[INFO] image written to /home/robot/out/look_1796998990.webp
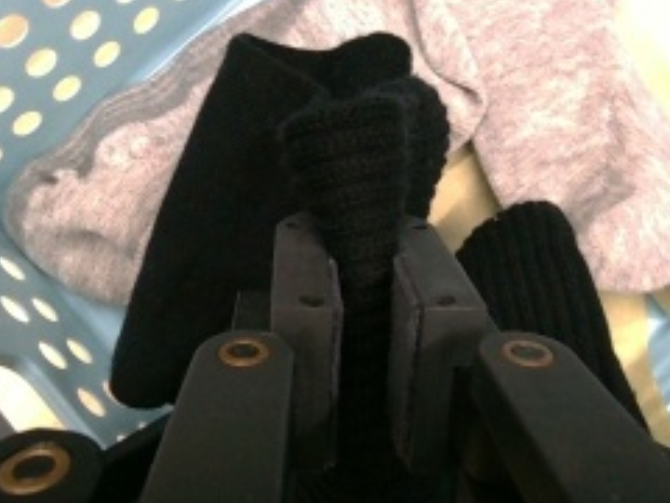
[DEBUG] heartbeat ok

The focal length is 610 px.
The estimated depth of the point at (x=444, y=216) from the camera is 18.4 centimeters.
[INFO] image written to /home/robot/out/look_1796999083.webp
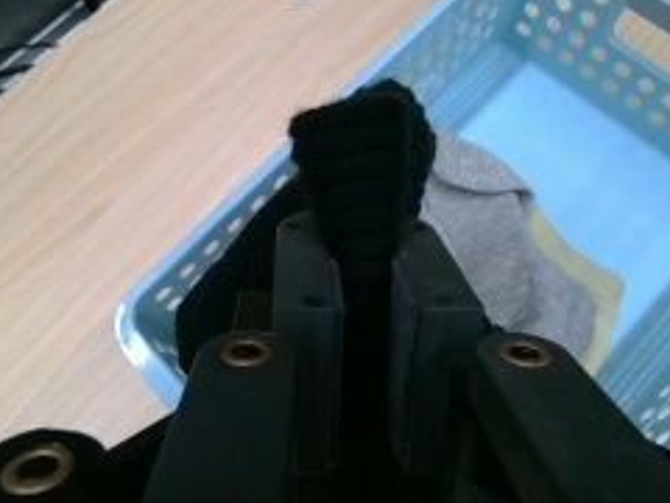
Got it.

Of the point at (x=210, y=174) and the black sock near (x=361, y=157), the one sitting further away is the point at (x=210, y=174).
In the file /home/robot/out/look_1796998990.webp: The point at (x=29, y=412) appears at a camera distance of 17.9 centimeters.
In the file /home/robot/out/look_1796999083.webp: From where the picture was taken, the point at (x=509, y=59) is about 38.1 centimeters away.
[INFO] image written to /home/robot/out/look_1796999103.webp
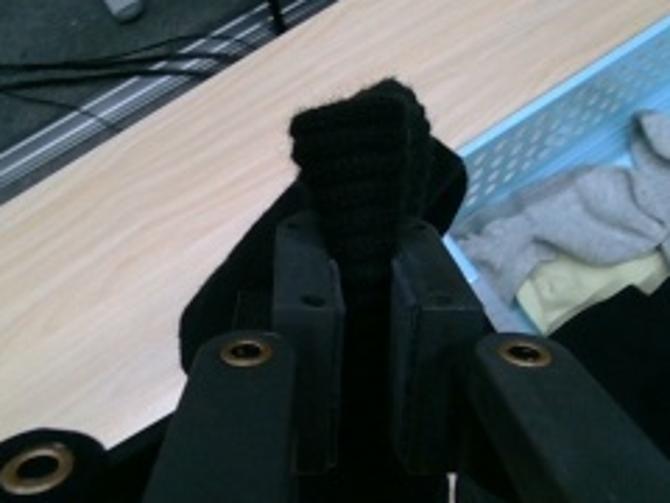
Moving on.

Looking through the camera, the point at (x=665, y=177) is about 40.4 centimeters away.
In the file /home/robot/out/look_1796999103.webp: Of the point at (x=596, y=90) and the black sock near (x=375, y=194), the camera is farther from the point at (x=596, y=90).
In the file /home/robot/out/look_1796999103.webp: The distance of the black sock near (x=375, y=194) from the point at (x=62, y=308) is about 37.4 centimeters.
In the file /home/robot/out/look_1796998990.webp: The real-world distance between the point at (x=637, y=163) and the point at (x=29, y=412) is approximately 18.7 centimeters.
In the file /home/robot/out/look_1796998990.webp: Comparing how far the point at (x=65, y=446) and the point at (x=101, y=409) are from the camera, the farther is the point at (x=101, y=409).
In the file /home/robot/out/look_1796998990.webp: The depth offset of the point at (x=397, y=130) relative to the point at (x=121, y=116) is -8.3 centimeters.
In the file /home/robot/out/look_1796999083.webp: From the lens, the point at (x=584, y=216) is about 34.8 centimeters away.
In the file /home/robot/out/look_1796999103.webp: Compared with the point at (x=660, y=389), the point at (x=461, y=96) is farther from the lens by 14.0 centimeters.
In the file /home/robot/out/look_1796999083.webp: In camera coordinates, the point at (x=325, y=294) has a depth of 8.8 centimeters.
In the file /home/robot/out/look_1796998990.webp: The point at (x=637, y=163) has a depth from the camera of 16.1 centimeters.
